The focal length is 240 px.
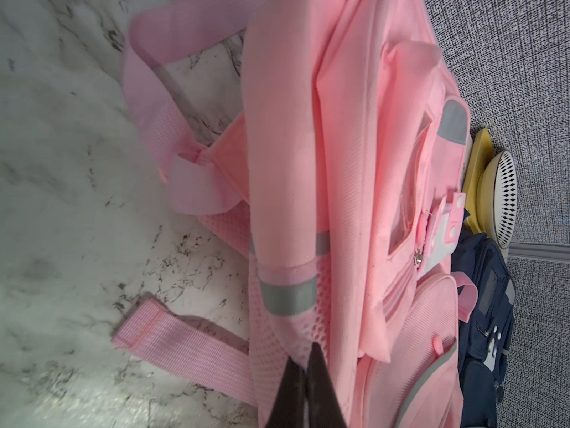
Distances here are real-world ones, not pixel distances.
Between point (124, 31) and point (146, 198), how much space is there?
0.085m

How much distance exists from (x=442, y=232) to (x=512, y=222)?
19.39 inches

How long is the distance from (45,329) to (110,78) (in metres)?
0.121

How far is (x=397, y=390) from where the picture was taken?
0.196 meters

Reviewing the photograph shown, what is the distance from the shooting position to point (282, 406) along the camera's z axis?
0.205 feet

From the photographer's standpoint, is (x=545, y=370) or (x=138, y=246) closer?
(x=138, y=246)

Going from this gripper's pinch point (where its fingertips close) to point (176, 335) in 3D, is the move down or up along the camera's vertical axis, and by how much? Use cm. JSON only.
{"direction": "down", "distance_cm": 2.0}

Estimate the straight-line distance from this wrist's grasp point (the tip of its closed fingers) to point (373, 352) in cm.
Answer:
7.3

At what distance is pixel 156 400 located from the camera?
0.148 m

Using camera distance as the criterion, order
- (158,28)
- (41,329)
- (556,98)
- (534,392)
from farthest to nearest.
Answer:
1. (534,392)
2. (556,98)
3. (158,28)
4. (41,329)

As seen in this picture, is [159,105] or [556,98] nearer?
[159,105]

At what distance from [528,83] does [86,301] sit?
25.78 inches

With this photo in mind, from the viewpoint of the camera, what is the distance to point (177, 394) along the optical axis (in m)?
0.155

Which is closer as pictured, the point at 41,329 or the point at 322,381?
the point at 322,381

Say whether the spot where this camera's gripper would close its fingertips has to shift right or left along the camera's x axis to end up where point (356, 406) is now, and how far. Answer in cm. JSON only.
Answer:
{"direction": "right", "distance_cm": 4.5}

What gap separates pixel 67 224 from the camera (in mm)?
123

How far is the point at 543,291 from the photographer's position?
656mm

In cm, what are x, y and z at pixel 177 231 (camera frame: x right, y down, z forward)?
(-6.6, 1.0, 15.3)

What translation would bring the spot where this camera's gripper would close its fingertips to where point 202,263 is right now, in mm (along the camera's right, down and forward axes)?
(-60, -20, 68)

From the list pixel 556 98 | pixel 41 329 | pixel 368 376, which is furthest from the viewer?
pixel 556 98

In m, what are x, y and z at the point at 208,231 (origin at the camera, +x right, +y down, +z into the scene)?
(-0.051, 0.011, 0.165)

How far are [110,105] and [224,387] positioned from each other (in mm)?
182

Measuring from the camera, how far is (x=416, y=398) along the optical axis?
0.667 feet

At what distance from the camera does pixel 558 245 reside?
66.9 centimetres

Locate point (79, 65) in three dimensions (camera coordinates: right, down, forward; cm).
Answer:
(-10.1, -6.9, 12.4)

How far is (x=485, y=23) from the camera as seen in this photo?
0.366m

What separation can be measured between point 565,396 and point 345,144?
92.8cm
